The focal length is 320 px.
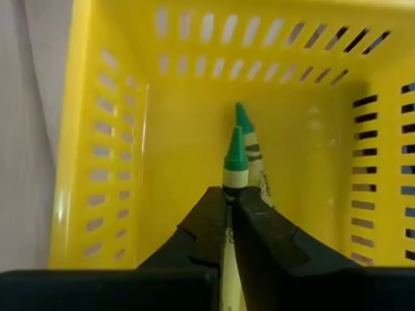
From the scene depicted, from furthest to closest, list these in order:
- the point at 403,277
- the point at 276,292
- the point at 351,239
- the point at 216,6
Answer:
the point at 351,239, the point at 216,6, the point at 276,292, the point at 403,277

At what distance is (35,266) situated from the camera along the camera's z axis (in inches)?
4.77

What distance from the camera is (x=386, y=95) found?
0.112 meters

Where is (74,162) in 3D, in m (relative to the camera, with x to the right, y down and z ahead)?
(-0.031, 0.002, 0.075)

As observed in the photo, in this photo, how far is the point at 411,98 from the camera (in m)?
0.102

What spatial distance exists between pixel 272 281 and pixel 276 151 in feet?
0.220

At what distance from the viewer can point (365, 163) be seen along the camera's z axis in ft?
0.391

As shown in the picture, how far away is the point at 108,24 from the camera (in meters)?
0.088

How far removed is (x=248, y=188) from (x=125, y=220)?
4.4 cm

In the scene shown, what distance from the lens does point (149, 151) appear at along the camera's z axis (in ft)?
0.404

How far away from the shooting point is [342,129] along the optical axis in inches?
5.00

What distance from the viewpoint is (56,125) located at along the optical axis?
124mm

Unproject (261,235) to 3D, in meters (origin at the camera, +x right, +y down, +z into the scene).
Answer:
(0.012, 0.018, 0.073)

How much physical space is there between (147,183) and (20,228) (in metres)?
0.051

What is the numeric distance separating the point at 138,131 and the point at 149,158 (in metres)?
0.011

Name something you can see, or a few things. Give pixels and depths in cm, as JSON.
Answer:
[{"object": "yellow basket", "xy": [104, 123], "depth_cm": 9.2}, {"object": "yellow-green crayon", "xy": [233, 168], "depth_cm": 10.1}]

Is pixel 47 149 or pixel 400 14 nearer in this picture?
pixel 400 14

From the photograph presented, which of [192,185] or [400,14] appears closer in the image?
[400,14]
